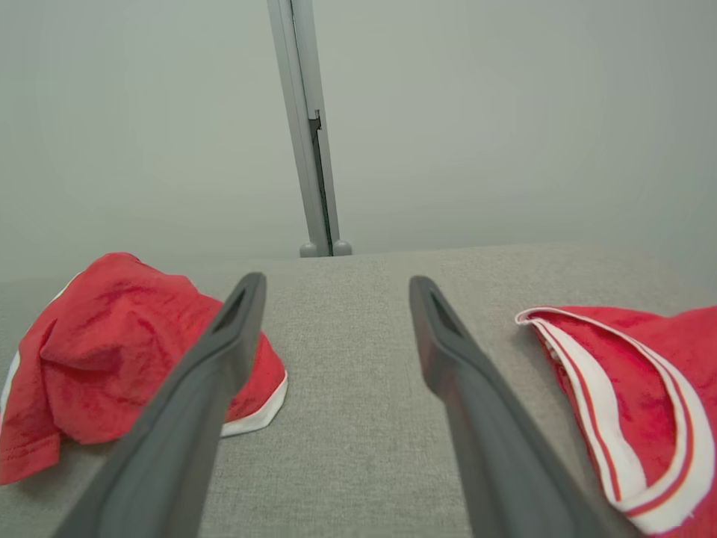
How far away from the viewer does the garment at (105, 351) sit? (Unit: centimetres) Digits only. 21.4
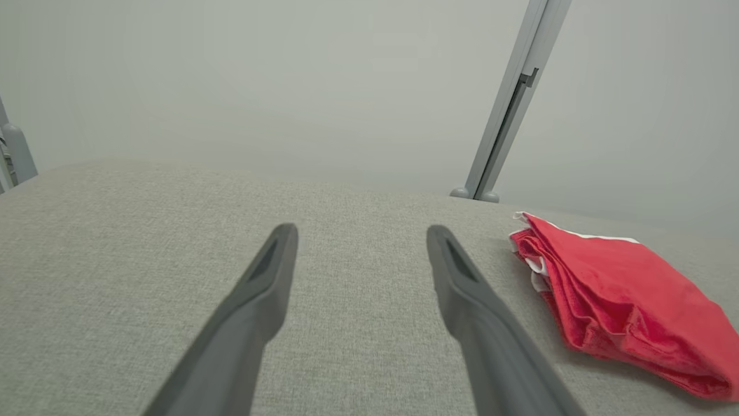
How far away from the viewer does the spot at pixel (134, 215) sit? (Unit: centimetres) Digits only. 31.5
